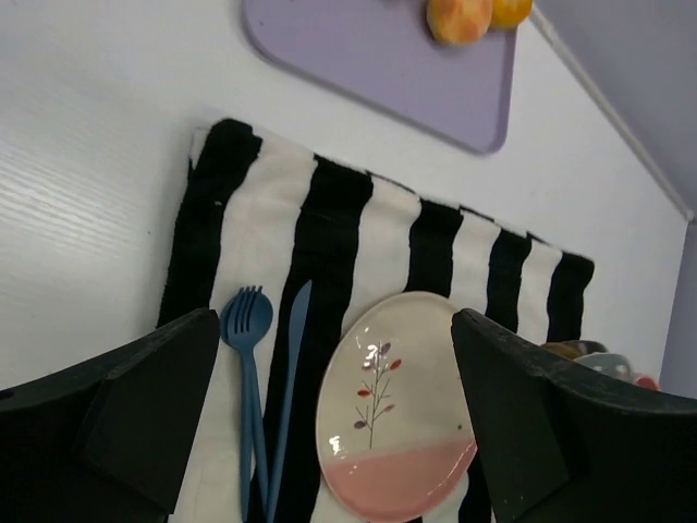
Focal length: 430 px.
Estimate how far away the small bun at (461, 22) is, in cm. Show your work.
Real span ≈ 6.2 cm
Edge pixels: (428, 22), (490, 22)
Span in the image = 490 - 428 = 62 px
Depth = focal length * real span / span in the image = 430 * 6.2 / 62 = 43.0 cm
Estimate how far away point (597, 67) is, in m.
0.579
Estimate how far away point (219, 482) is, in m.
0.301
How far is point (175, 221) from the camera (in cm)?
28.0
